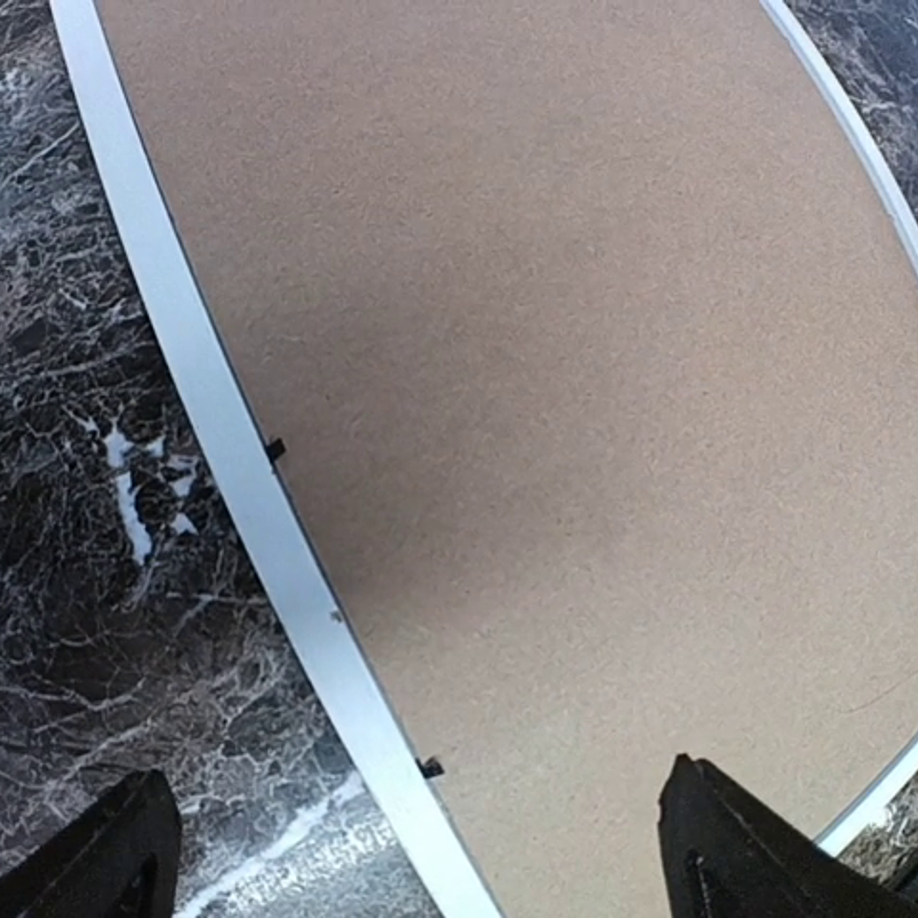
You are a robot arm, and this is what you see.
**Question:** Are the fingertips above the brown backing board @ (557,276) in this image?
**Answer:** no

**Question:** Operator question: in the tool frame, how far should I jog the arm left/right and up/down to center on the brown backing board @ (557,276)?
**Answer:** 0.04 metres right and 0.06 metres up

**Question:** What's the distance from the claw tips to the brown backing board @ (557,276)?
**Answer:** 0.16 metres

